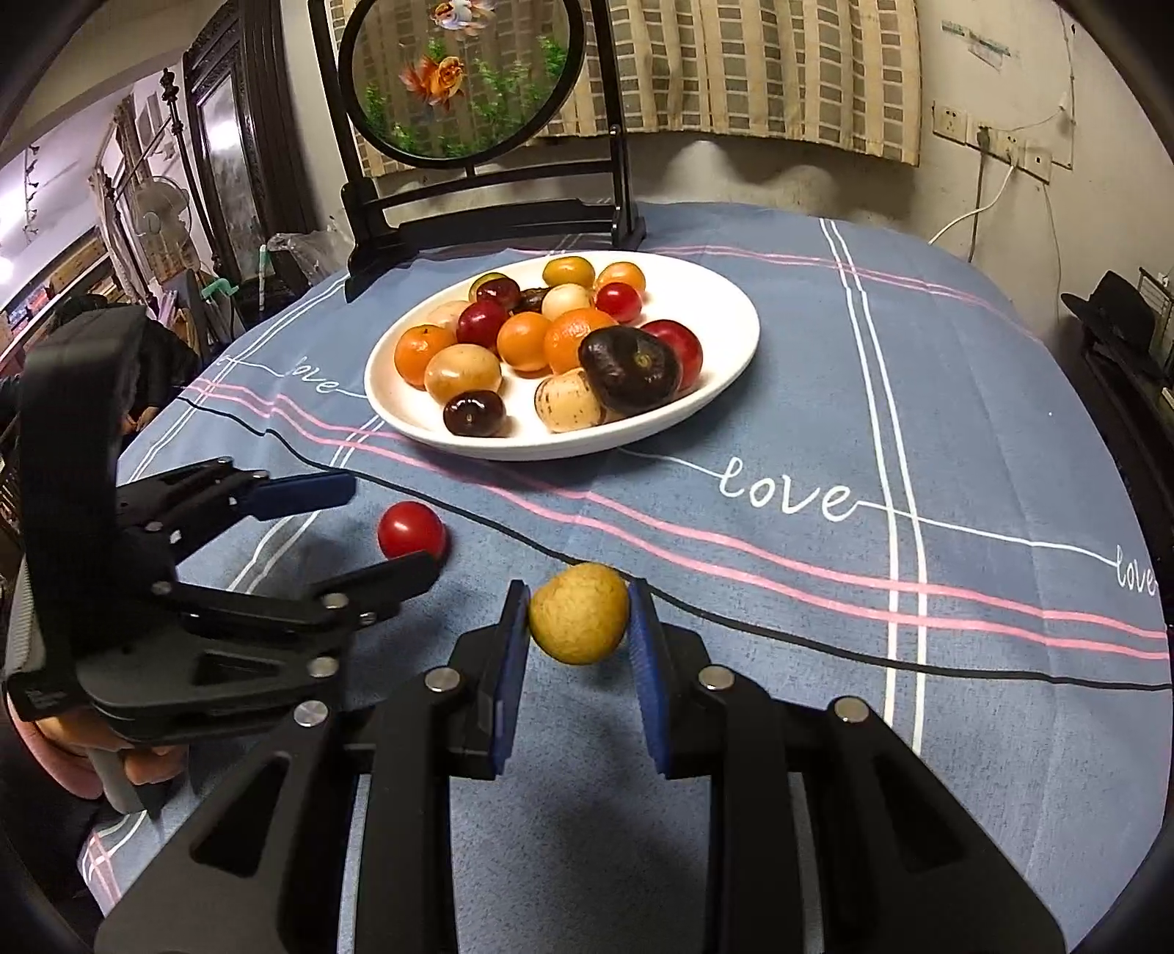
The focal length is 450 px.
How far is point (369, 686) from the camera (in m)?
0.156
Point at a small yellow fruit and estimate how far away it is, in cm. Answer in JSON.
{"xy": [580, 607], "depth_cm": 10.3}
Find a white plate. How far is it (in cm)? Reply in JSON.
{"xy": [687, 293], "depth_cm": 30.5}
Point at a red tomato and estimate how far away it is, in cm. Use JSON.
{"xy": [670, 332], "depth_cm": 21.9}
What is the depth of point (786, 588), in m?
0.159
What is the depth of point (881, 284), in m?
0.305
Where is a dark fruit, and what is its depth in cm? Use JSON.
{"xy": [633, 372], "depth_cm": 18.7}
